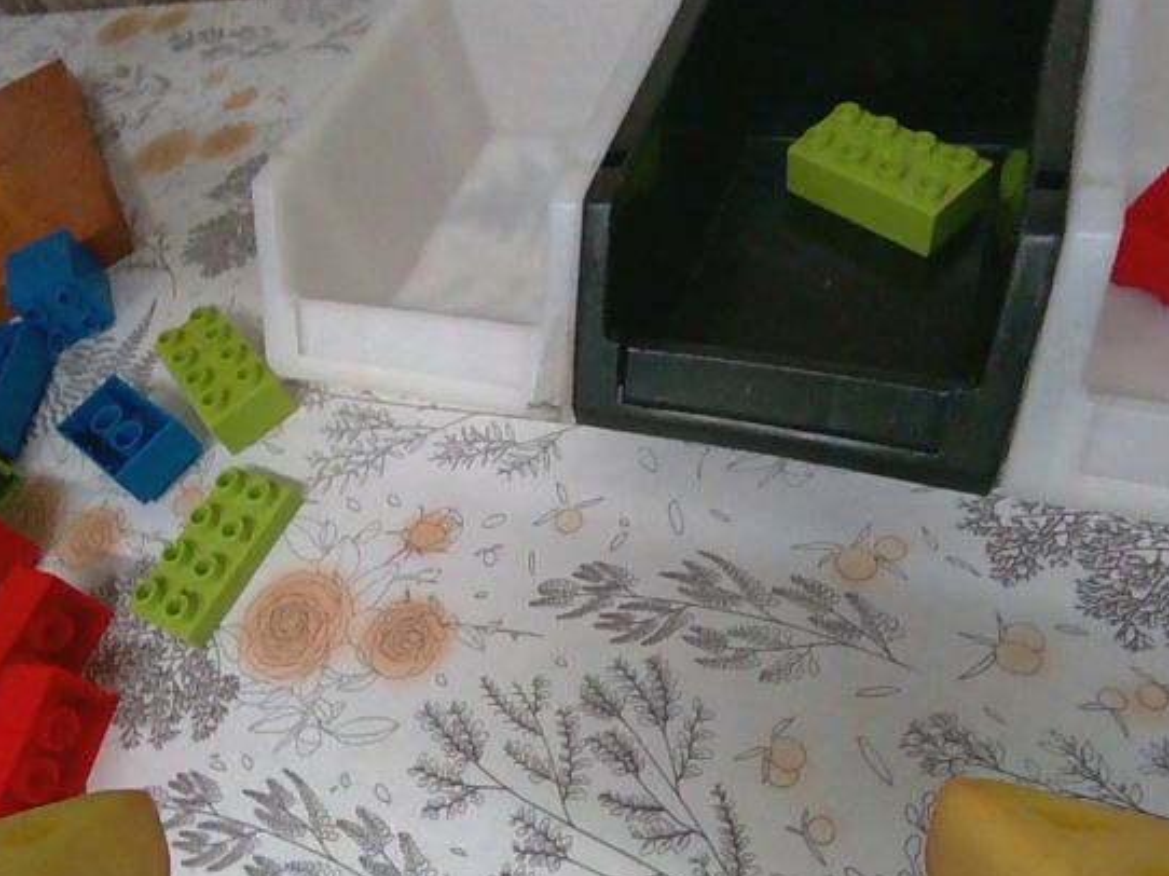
**How wide does the hand have to open to take the blue brick located at x=121, y=428, in cm?**
3.2 cm.

**I'd like to know which is nearer the camera: the white container located at x=417, y=208 or the black container located at x=749, y=320.**
The black container.

**how far away is the black container located at x=749, y=320 from the lime brick located at x=911, y=186
Give it in cm.**
7.0 cm.

**From where this photo was taken, how far away is the blue brick located at x=121, y=428, in cm?**
32.3 cm.

**What's the as-the-crow-flies distance from the white container located at x=417, y=208 to the blue brick located at x=121, y=428, in cm?**
14.9 cm.

